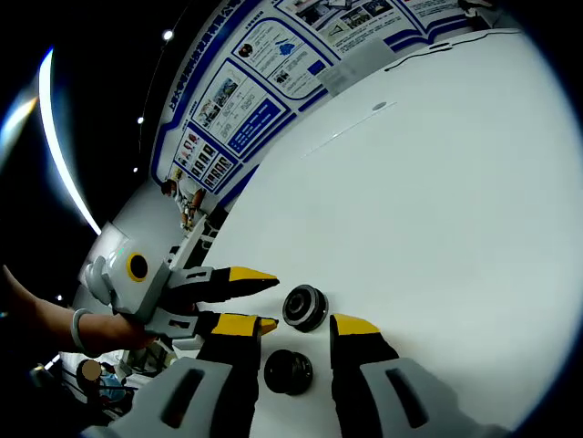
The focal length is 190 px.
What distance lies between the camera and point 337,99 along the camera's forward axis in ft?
2.367

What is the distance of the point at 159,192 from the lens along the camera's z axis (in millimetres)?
3696

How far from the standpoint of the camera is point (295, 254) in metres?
0.250

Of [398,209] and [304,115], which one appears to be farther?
[304,115]

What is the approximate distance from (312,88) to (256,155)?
1248 millimetres

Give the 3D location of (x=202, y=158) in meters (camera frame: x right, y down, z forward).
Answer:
(-1.530, -1.113, 2.812)

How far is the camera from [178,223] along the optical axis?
3.780 metres

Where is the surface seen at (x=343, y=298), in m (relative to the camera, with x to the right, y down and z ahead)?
(0.042, 0.063, 0.154)

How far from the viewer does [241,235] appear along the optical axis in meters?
0.468

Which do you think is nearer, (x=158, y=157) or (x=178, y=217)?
(x=158, y=157)

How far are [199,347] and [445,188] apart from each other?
25.6 centimetres

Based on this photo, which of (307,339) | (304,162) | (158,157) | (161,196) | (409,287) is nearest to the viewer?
(409,287)

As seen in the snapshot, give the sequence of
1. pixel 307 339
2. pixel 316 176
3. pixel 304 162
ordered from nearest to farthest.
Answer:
pixel 307 339, pixel 316 176, pixel 304 162

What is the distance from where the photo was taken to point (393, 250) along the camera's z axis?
0.146 metres

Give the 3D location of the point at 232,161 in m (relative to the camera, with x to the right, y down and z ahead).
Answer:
(-0.959, -0.978, 2.761)

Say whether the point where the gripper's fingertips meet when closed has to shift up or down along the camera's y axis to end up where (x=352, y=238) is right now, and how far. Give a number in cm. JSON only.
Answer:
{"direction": "up", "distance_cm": 4.8}

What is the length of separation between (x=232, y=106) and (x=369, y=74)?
1.923m

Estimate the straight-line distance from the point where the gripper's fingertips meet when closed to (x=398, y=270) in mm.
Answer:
80

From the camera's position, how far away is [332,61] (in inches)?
54.68

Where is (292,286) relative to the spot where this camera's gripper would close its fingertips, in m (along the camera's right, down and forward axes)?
(-0.006, 0.008, 0.086)

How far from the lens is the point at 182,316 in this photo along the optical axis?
0.139 m

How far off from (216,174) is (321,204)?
320.4 centimetres

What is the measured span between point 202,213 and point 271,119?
1.452 m

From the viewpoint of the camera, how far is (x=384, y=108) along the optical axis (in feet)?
1.065

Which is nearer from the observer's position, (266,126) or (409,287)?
(409,287)

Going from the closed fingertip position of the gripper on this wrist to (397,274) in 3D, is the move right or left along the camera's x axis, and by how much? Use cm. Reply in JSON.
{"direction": "right", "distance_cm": 7.4}

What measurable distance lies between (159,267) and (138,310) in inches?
2.08
